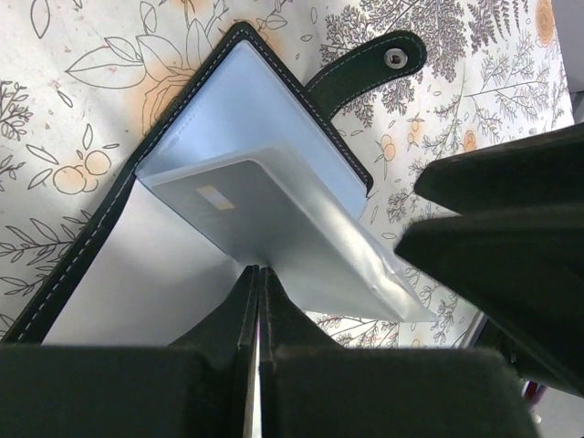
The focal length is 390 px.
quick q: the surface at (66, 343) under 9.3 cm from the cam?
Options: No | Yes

No

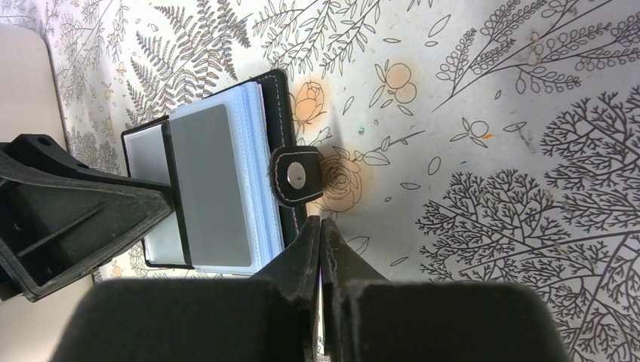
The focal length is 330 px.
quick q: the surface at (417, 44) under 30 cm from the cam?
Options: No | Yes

Yes

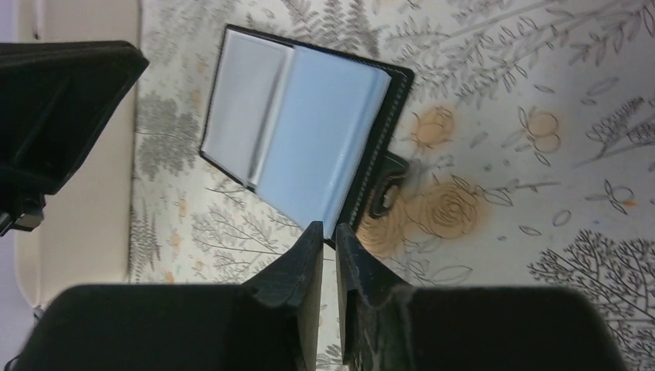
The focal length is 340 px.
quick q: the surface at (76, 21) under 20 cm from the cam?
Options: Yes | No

No

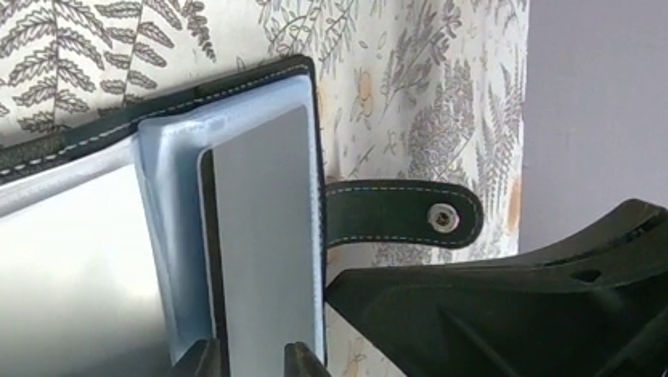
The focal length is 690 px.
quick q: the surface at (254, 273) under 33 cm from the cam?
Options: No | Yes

Yes

